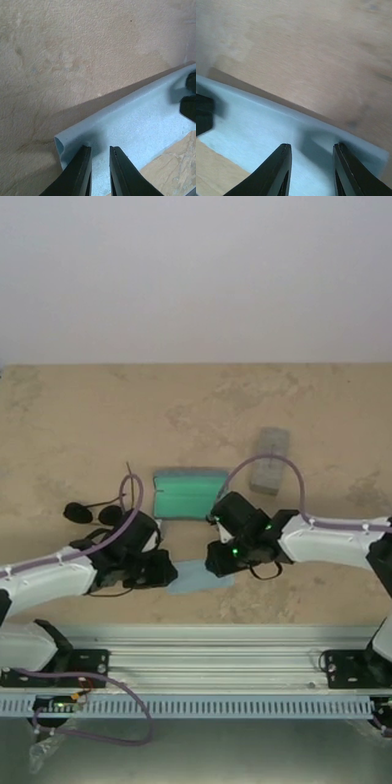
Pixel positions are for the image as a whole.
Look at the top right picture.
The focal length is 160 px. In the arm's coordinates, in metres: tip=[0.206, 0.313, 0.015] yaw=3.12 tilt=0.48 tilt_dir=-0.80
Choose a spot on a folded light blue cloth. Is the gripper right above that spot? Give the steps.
Folded light blue cloth: at (258, 126)
Going straight down, the gripper lands at: (316, 148)
Offset right in the picture ≈ -0.044 m
Offset up in the picture ≈ 0.009 m
Picture right, in the arm's axes = (cos(yaw), sin(yaw)) = (cos(3.12), sin(3.12)) = (-1.000, 0.022)
Picture up, in the arm's axes = (-sin(yaw), cos(yaw)) = (-0.022, -1.000)
Move = offset right × picture right + offset up × picture up = -0.044 × (-1.000, 0.022) + 0.009 × (-0.022, -1.000) = (0.044, -0.010) m
Goal = tip + move = (0.206, 0.313) + (0.044, -0.010) = (0.250, 0.303) m
Length of the move = √(0.044² + (-0.010)²) = 0.045 m
Lined up (within 0.02 m)? 0.045 ≥ 0.02, so no
